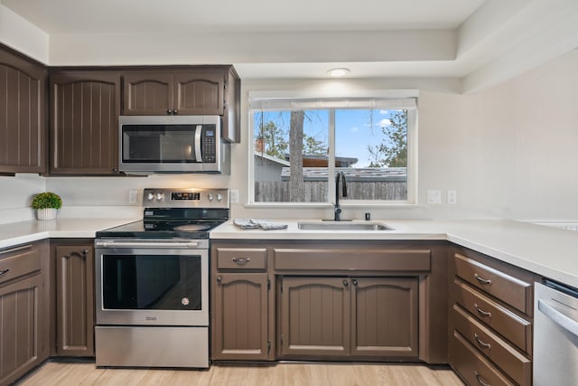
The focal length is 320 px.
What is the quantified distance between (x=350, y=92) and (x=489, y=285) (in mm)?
1714

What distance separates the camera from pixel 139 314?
2.03m

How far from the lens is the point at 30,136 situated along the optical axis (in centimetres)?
222

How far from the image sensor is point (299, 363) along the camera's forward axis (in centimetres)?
211

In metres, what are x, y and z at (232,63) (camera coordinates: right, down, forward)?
(-0.41, -0.93, 2.34)

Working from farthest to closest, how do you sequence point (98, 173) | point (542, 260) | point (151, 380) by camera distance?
point (98, 173), point (151, 380), point (542, 260)

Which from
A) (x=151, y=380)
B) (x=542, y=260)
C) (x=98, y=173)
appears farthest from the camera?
(x=98, y=173)

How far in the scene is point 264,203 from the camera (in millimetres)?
2695

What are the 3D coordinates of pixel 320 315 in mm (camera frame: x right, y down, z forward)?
(199, 780, 2074)

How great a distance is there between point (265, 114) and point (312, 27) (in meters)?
0.80

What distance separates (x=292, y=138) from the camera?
2781mm

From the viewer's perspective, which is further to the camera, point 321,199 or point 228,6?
point 321,199

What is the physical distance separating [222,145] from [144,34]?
3.20 feet

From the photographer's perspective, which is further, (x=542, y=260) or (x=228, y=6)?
(x=228, y=6)

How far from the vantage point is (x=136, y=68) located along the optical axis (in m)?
2.32

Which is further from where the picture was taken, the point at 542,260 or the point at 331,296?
the point at 331,296

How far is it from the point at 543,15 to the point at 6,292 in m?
3.12

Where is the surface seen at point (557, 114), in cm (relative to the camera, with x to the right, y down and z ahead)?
(216, -63, 260)

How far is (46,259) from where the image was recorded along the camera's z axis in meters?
2.01

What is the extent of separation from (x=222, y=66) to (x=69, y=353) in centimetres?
216

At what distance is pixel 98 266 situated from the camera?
2039 millimetres

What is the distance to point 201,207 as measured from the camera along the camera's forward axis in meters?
2.59

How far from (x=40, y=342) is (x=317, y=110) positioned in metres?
2.51
